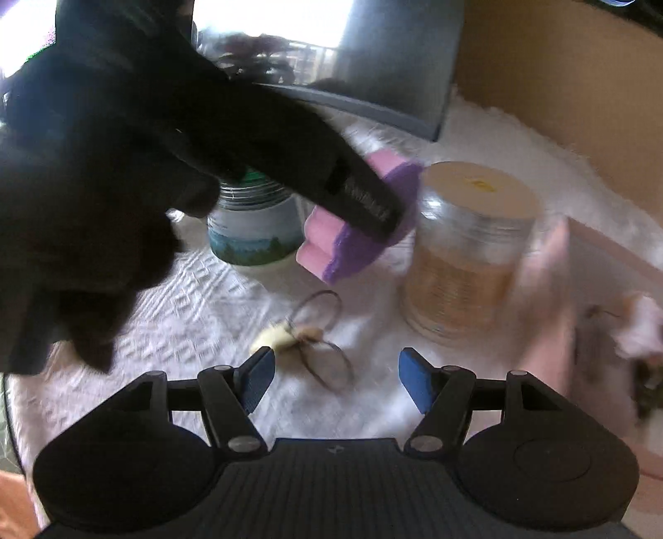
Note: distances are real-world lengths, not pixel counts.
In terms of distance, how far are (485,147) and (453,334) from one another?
0.235 m

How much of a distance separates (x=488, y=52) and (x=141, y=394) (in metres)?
0.418

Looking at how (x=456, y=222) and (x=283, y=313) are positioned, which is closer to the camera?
(x=456, y=222)

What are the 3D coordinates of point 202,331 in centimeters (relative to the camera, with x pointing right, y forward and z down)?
(-8.6, 18.1, 3.1)

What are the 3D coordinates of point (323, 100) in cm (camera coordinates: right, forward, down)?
(-1.7, 34.1, -23.1)

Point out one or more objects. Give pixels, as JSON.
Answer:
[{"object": "hair tie", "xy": [315, 340]}]

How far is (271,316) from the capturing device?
0.198 metres

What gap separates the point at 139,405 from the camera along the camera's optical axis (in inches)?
2.66

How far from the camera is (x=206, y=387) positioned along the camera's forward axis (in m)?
0.079

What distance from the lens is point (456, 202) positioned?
14.1cm

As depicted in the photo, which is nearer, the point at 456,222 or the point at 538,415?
the point at 538,415

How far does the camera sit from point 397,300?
0.214 metres

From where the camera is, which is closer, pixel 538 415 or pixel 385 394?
pixel 538 415

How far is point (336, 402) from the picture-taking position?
16.0 centimetres

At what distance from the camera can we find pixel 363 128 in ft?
1.223

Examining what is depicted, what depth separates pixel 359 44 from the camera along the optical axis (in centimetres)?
26.9

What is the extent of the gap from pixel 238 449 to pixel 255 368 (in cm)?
5.1
